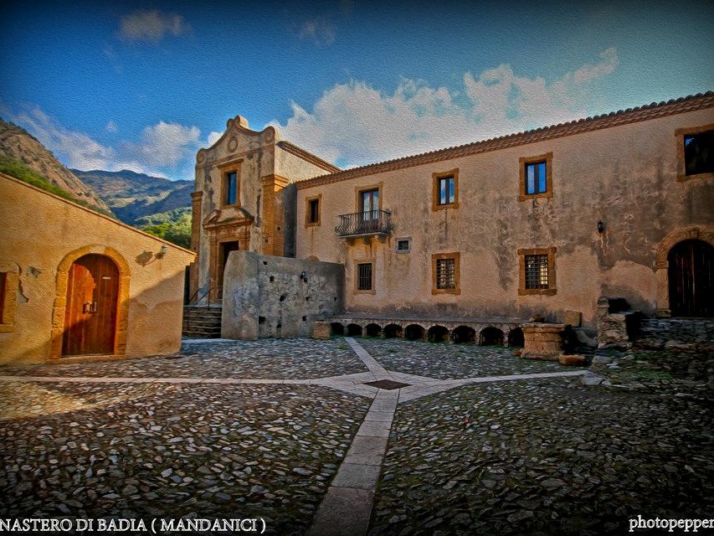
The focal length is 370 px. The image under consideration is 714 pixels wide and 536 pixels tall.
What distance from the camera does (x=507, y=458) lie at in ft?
12.0

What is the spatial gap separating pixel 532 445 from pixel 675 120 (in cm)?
1310

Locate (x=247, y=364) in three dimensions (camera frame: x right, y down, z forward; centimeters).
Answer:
(-262, 232, 900)

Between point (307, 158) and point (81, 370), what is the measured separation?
16.6 metres

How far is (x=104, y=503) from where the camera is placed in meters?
2.91

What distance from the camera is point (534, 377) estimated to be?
7.54 metres

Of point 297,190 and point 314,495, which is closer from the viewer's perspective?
point 314,495

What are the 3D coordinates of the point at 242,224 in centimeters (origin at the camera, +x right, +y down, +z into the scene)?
(-640, -247, 2104)

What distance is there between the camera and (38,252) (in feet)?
27.4

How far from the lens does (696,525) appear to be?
8.03 feet

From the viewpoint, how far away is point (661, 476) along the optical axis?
3.07 metres

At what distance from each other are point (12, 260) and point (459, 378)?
9793mm

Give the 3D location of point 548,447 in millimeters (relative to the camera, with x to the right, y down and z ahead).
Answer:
(1991, 1860, 3805)

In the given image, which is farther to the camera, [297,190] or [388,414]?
[297,190]

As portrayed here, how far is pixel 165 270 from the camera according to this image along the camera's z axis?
1027 centimetres

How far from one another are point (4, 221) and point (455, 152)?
14.5 metres

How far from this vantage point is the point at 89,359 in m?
8.98

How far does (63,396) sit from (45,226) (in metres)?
4.58

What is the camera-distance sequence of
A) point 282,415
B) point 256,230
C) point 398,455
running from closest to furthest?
point 398,455 < point 282,415 < point 256,230

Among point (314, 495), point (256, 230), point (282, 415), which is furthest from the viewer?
point (256, 230)

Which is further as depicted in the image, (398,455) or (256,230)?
(256,230)

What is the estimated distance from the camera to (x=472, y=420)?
16.1 feet

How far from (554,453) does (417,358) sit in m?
6.80
